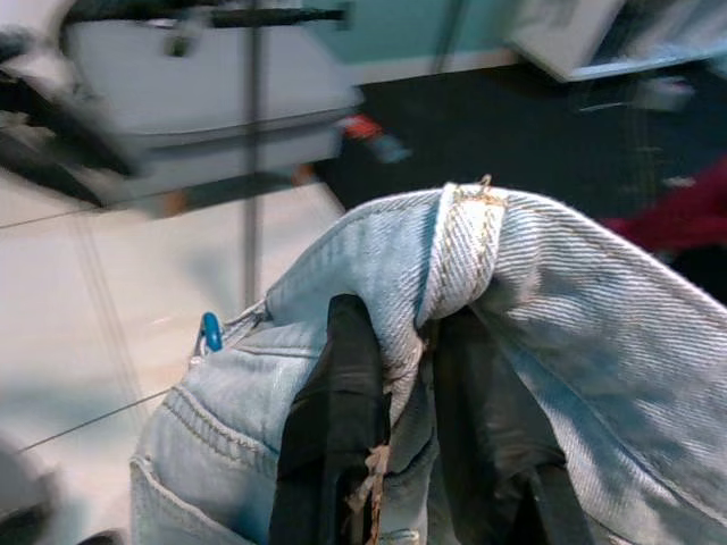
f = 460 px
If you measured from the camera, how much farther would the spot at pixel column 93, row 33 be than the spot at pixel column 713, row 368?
Approximately 87 cm.
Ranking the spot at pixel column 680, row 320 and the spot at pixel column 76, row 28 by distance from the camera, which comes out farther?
That would be the spot at pixel column 76, row 28.
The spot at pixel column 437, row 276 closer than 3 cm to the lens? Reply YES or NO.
NO
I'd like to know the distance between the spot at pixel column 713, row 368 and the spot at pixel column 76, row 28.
That's roughly 122 cm.
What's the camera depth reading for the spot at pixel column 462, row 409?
The spot at pixel column 462, row 409 sits about 7 cm away.
